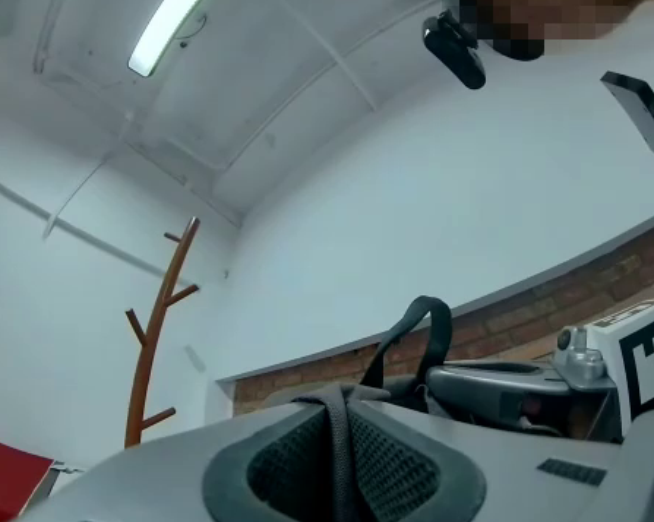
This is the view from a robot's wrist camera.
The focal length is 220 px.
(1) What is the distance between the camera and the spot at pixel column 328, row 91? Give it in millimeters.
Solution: I'd estimate 1572 mm.
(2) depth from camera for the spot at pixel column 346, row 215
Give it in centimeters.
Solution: Its depth is about 114.6 cm.
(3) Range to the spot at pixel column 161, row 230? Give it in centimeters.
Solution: About 170.0 cm.
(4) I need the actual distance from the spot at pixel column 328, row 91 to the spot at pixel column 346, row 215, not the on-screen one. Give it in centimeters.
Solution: 119.6 cm
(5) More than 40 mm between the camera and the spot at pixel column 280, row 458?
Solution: Yes.
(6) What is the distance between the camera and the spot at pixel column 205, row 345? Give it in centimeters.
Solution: Estimated at 157.1 cm.
